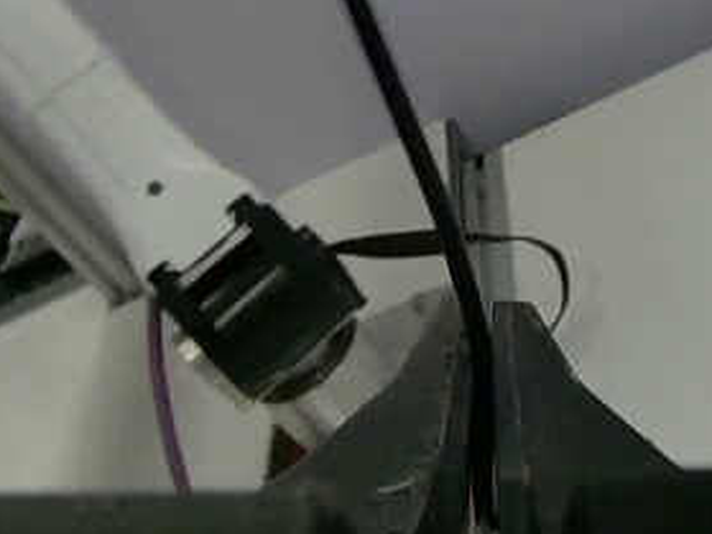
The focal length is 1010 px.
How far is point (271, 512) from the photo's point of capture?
41 millimetres

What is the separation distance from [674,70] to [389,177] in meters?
0.226

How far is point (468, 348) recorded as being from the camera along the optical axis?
0.428 ft

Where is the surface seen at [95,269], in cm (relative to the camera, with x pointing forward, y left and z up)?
(84.0, 20.4, 0.0)

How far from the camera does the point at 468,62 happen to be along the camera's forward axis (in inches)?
28.98

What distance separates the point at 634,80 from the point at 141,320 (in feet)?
1.392

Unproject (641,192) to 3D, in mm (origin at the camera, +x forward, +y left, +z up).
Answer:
(600, -176, 45)

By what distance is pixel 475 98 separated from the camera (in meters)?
0.755

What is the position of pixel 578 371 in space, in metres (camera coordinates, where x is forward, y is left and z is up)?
(0.530, -0.118, -0.055)

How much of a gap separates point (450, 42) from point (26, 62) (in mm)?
355

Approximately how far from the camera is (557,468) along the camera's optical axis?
0.281 feet

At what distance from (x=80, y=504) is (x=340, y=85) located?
73.7 centimetres

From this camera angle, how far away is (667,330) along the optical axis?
511 millimetres

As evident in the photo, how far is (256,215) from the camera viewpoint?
0.463 m

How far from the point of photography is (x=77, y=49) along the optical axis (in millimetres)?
458

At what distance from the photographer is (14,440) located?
0.796 meters
